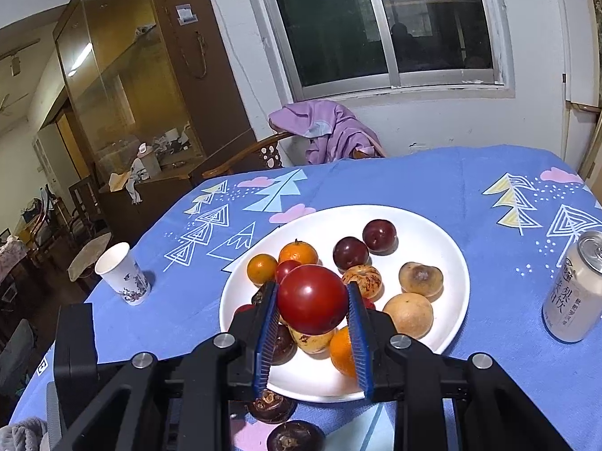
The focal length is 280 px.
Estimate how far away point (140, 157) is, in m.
1.17
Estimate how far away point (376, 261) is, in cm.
31.4
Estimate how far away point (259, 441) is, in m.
0.18
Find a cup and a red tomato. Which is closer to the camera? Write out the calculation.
Cup: pixel (122, 280), depth ≈ 33.3 cm
Red tomato: pixel (312, 300), depth ≈ 10.3 cm
Compare the depths: 10.3 < 33.3
Answer: red tomato
